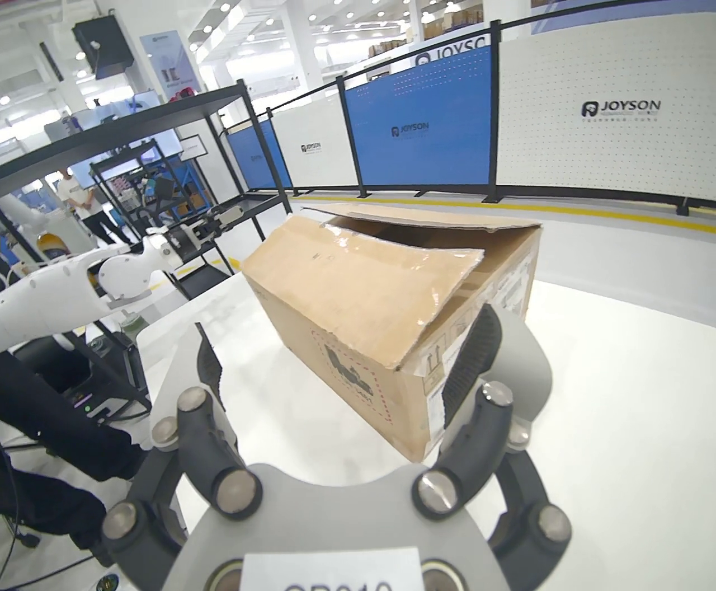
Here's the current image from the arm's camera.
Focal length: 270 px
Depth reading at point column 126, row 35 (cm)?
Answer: 244.2 cm
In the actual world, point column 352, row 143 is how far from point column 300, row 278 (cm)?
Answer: 300.8 cm
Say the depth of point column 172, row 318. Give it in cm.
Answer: 67.3 cm
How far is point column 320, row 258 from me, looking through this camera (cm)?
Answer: 30.3 cm
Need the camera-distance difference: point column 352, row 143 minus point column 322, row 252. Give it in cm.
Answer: 252.4 cm
